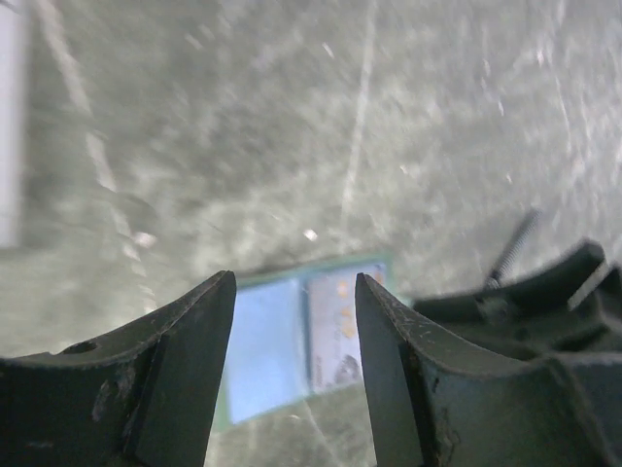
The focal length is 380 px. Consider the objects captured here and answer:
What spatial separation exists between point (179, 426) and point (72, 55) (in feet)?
0.66

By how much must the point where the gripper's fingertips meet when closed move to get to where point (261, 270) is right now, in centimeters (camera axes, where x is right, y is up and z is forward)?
(-3.4, -0.5, 11.5)

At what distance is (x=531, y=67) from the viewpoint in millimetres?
366

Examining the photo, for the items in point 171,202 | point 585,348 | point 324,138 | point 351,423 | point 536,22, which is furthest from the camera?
point 536,22

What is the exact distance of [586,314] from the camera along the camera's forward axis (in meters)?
0.18

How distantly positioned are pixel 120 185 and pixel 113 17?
3.58 inches

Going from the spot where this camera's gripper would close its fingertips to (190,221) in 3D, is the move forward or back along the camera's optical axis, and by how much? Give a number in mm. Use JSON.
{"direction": "forward", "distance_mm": 88}

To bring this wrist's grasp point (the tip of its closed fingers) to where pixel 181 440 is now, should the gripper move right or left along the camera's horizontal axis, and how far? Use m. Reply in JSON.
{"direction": "left", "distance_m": 0.032}

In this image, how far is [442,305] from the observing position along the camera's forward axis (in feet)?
0.85

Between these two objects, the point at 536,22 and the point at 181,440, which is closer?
the point at 181,440

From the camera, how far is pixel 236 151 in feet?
0.80

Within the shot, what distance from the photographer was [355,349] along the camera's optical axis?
0.29m

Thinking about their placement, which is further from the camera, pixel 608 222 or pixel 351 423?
pixel 608 222

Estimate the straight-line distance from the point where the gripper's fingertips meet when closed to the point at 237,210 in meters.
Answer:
0.12

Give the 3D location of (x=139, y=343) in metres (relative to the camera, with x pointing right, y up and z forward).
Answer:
(-0.036, -0.023, 0.079)

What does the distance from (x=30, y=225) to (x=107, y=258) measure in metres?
0.04

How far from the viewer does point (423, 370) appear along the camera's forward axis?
0.212ft

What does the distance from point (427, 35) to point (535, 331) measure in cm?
23.7

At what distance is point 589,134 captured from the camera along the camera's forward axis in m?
0.42

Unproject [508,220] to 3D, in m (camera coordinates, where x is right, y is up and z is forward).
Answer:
(0.199, 0.016, 0.379)

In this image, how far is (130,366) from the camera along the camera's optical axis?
66 millimetres

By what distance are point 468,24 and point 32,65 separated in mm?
320

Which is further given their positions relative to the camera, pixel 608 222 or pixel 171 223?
pixel 608 222

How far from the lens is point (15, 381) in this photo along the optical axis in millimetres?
42

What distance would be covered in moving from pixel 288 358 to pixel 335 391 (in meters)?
0.06

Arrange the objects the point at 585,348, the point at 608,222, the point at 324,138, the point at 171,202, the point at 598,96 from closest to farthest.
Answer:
the point at 585,348, the point at 171,202, the point at 324,138, the point at 598,96, the point at 608,222

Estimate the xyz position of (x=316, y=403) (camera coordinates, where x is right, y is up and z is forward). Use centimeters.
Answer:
(0.5, -13.2, 29.9)
